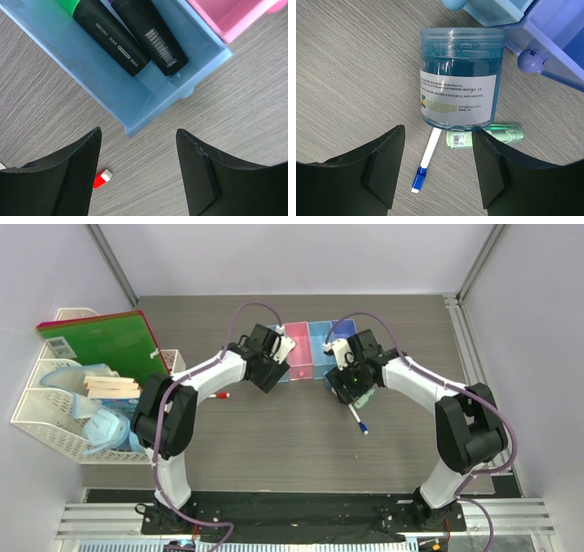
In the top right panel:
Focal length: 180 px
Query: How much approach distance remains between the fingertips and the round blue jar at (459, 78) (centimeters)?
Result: 0.7 cm
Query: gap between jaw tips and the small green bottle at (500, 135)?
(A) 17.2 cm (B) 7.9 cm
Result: B
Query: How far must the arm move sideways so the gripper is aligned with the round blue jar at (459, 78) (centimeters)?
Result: right: 1.5 cm
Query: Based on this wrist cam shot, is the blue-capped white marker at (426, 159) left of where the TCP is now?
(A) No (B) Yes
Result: B
